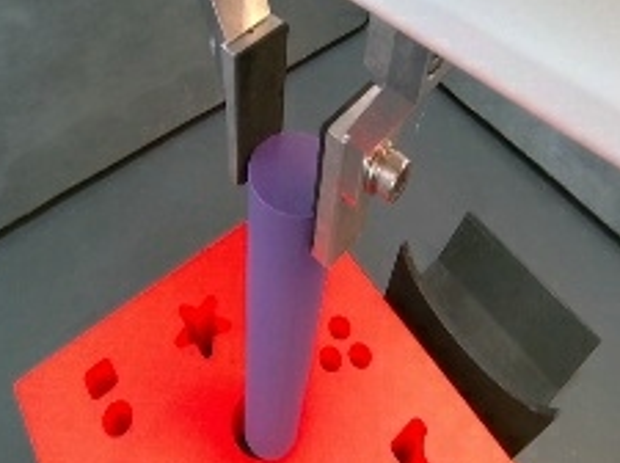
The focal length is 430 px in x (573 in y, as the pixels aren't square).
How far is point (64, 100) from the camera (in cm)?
39.5
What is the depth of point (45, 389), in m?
0.270
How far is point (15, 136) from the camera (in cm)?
38.0
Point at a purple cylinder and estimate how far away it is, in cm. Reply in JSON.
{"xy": [285, 279], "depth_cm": 15.4}
